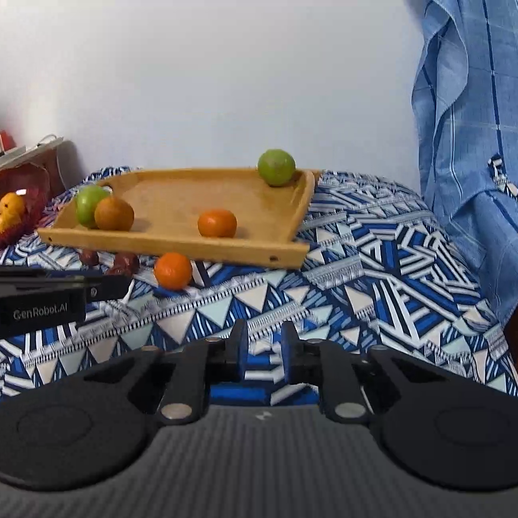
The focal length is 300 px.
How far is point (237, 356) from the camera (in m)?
0.093
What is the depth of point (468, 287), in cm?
27.4
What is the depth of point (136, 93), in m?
0.612
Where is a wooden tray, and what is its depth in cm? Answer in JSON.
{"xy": [169, 200], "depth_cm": 43.1}
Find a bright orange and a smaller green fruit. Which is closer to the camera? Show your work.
Bright orange: at (171, 270), depth ~ 25.3 cm
Smaller green fruit: at (275, 166), depth ~ 42.6 cm
Compare the depths: 25.3 < 42.6
Answer: bright orange
